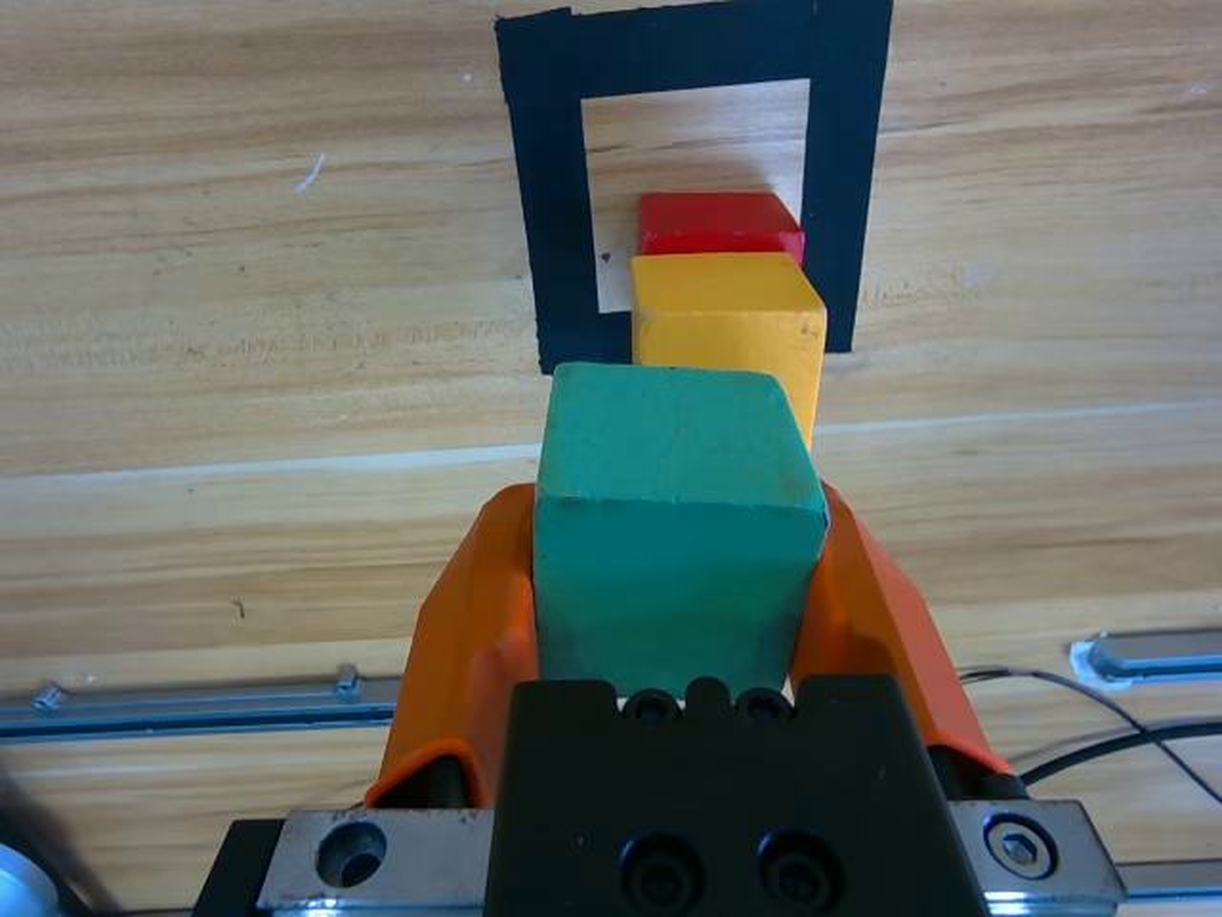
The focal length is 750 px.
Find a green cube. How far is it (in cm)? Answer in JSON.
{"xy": [663, 526], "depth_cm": 10.6}
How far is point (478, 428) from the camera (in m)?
0.260
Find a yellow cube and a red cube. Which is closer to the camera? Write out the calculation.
Yellow cube: pixel (730, 335), depth: about 15.6 cm
Red cube: pixel (720, 224), depth: about 19.0 cm
Compare the depths: 15.6 < 19.0
Answer: yellow cube
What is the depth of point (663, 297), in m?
0.161
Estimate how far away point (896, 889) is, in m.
0.057
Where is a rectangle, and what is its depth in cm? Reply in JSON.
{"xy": [556, 230], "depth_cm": 22.3}
